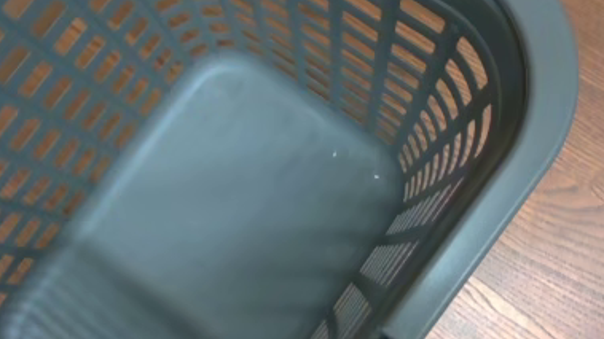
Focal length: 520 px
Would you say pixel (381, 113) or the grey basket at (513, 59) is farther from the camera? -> Pixel (381, 113).
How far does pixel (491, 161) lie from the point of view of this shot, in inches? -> Around 8.0 in.
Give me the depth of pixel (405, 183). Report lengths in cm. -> Around 43.8 cm.
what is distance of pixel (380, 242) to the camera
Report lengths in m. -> Around 0.431 m.
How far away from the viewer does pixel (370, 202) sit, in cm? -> Around 45.0 cm.
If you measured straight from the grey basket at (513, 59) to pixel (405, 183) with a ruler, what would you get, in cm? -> Around 23.3 cm.
